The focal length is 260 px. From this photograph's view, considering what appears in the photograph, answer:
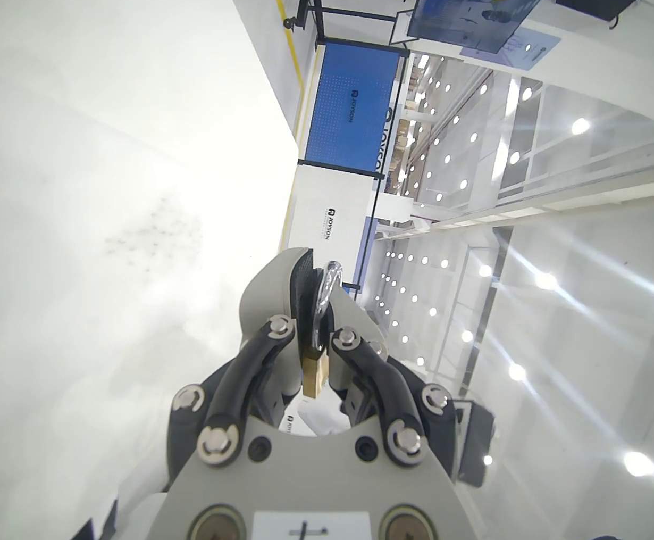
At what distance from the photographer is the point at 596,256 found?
4578 millimetres

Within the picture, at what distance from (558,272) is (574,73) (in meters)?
4.047

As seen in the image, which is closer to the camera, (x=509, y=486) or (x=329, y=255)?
(x=329, y=255)

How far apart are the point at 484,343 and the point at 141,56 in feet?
24.396

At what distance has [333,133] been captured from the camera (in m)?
3.124

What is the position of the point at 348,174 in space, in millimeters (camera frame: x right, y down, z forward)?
(260, -1180, 3175)

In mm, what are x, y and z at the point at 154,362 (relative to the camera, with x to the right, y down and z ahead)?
(-215, 115, 303)

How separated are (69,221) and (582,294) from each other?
6986 mm

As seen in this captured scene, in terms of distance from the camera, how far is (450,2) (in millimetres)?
1691

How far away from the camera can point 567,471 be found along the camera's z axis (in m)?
4.493

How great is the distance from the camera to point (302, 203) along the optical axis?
3267 mm

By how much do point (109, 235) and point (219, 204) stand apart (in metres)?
0.181

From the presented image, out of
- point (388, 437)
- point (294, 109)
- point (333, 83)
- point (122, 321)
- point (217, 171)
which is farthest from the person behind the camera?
point (333, 83)

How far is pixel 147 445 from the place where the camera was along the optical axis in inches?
12.97

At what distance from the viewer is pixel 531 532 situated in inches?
185.62

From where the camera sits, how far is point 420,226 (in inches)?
282.95

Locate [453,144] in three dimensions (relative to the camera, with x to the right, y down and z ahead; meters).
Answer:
(3.364, -3.328, 6.778)

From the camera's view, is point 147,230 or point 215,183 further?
point 215,183

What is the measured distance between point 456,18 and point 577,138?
4.047 metres

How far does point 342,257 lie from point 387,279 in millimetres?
4990

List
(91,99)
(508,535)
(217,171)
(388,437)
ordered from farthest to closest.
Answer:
(508,535), (217,171), (91,99), (388,437)

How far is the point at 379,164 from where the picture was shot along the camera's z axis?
313.8 cm
